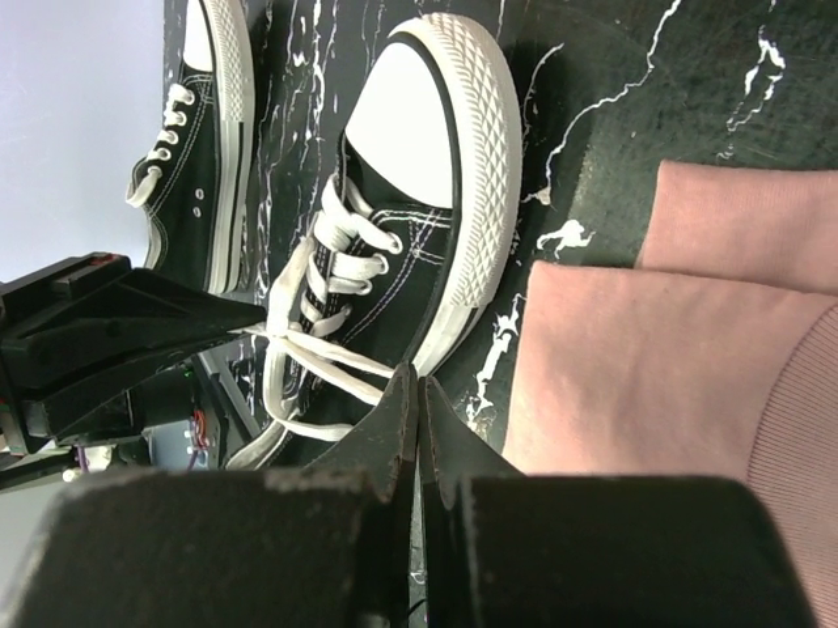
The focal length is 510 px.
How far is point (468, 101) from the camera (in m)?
0.166
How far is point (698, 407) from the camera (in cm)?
12.3
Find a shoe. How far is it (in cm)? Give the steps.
Position in the image: (390, 278)
Edge pixels: (316, 437), (496, 44)
Span in pixels = √((496 - 316)² + (437 - 44)²) = 432 px
Physical span ≈ 17.9 cm
Distance = focal length × physical span / span in pixels = 510 × 17.9 / 432 = 21.1 cm
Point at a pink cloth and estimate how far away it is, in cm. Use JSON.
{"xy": [652, 372], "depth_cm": 13.2}
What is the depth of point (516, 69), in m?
0.189
